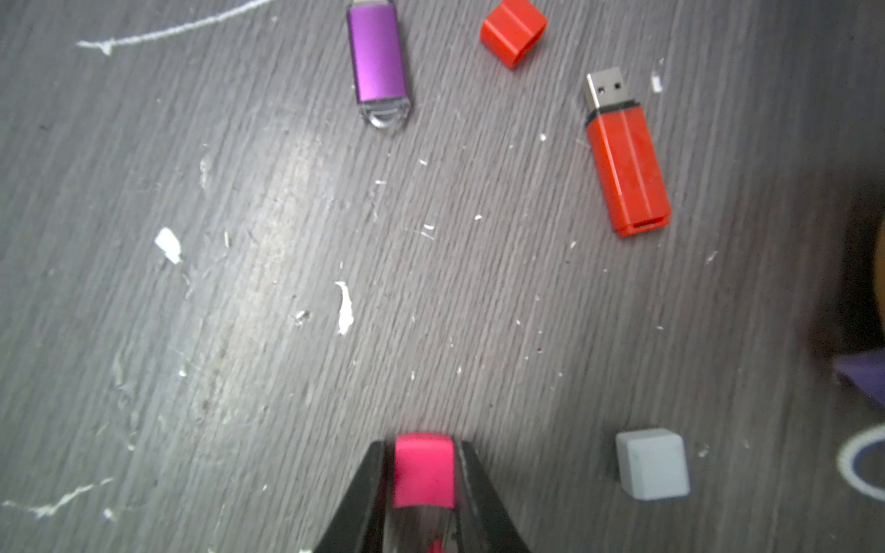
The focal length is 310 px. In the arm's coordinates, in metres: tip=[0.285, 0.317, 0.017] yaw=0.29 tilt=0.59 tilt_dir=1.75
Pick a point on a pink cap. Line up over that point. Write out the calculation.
Pink cap: pixel (424, 479)
Spot straight below the gripper: (428, 455)
Offset right in the picture ≈ -0.002 m
Offset up in the picture ≈ -0.003 m
Picture right, in the arm's axes = (cos(yaw), sin(yaw)) = (cos(0.29), sin(0.29)) = (0.958, 0.286)
Picture up, in the arm's axes = (-sin(yaw), cos(yaw)) = (-0.286, 0.958)
Move = offset right × picture right + offset up × picture up = -0.002 × (0.958, 0.286) + (-0.003) × (-0.286, 0.958) = (-0.001, -0.003) m
New position = tip + move = (0.285, 0.317) + (-0.001, -0.003) = (0.284, 0.314) m
Length of the move = √((-0.001)² + (-0.003)²) = 0.003 m
Lined up already (within 0.02 m)? 0.003 < 0.02, so yes
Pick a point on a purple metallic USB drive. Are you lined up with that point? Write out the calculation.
Purple metallic USB drive: pixel (377, 63)
Spot straight below the gripper: (428, 455)
Offset right in the picture ≈ -0.018 m
Offset up in the picture ≈ 0.117 m
Picture right, in the arm's axes = (cos(yaw), sin(yaw)) = (cos(0.29), sin(0.29)) = (0.958, 0.286)
Picture up, in the arm's axes = (-sin(yaw), cos(yaw)) = (-0.286, 0.958)
Move = offset right × picture right + offset up × picture up = -0.018 × (0.958, 0.286) + 0.117 × (-0.286, 0.958) = (-0.051, 0.107) m
New position = tip + move = (0.285, 0.317) + (-0.051, 0.107) = (0.234, 0.424) m
Length of the move = √((-0.051)² + 0.107²) = 0.119 m
Lined up (within 0.02 m)? 0.119 ≥ 0.02, so no
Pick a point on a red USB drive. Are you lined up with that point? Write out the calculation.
Red USB drive: pixel (627, 167)
Spot straight below the gripper: (428, 455)
Offset right in the picture ≈ 0.063 m
Offset up in the picture ≈ 0.086 m
Picture right, in the arm's axes = (cos(yaw), sin(yaw)) = (cos(0.29), sin(0.29)) = (0.958, 0.286)
Picture up, in the arm's axes = (-sin(yaw), cos(yaw)) = (-0.286, 0.958)
Move = offset right × picture right + offset up × picture up = 0.063 × (0.958, 0.286) + 0.086 × (-0.286, 0.958) = (0.036, 0.100) m
New position = tip + move = (0.285, 0.317) + (0.036, 0.100) = (0.321, 0.417) m
Length of the move = √(0.036² + 0.100²) = 0.106 m
Lined up (within 0.02 m)? 0.106 ≥ 0.02, so no
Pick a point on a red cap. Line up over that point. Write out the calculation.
Red cap: pixel (514, 31)
Spot straight below the gripper: (428, 455)
Offset right in the picture ≈ 0.027 m
Offset up in the picture ≈ 0.130 m
Picture right, in the arm's axes = (cos(yaw), sin(yaw)) = (cos(0.29), sin(0.29)) = (0.958, 0.286)
Picture up, in the arm's axes = (-sin(yaw), cos(yaw)) = (-0.286, 0.958)
Move = offset right × picture right + offset up × picture up = 0.027 × (0.958, 0.286) + 0.130 × (-0.286, 0.958) = (-0.011, 0.132) m
New position = tip + move = (0.285, 0.317) + (-0.011, 0.132) = (0.274, 0.449) m
Length of the move = √((-0.011)² + 0.132²) = 0.132 m
Lined up already (within 0.02 m)? 0.132 ≥ 0.02, so no
